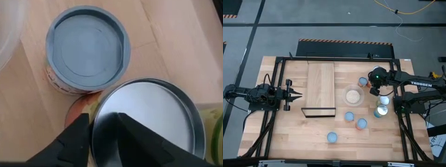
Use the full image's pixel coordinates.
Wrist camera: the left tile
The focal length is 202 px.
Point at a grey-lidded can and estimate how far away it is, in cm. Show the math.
Location: (87, 48)
Endpoints: (86, 5), (89, 92)
Size in the image = sqrt((89 - 86)^2 + (92 - 5)^2) = 87 px
True size: about 6.2 cm
Depth = focal length * true size / size in the image = 202 * 6.2 / 87 = 14.4 cm
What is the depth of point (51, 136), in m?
0.19
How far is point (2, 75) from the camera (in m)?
0.18
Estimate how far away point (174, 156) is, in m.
0.06
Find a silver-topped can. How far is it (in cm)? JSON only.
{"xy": [157, 109], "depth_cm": 12.2}
